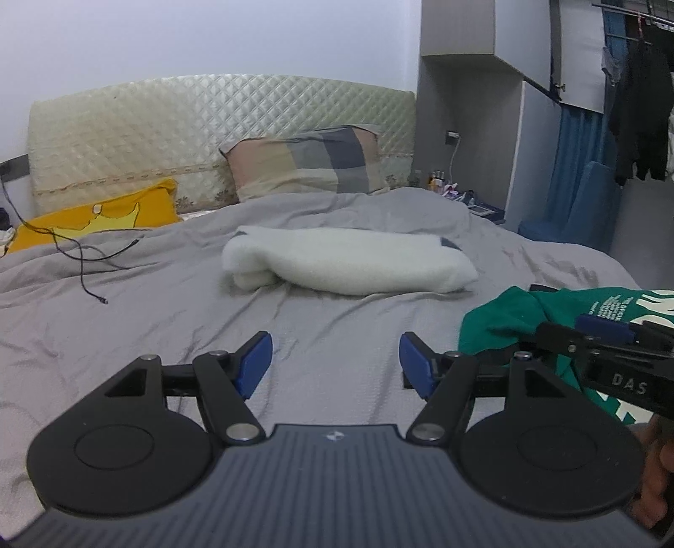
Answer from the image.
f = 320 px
**camera distance: pixel (388, 188) less than the checked pillow at (303, 162)? Write "absent" for anything that's not in the picture.**
no

**Using depth, how far is pixel (101, 94) from pixel (128, 102) in m? Leave out the unit.**
0.128

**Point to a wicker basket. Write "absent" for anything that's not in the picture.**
absent

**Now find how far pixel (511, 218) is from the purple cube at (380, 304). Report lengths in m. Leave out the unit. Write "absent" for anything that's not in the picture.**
absent

**Find the quilted cream headboard and give the pixel. Write "absent" for anything that's not in the picture.**
(168, 126)

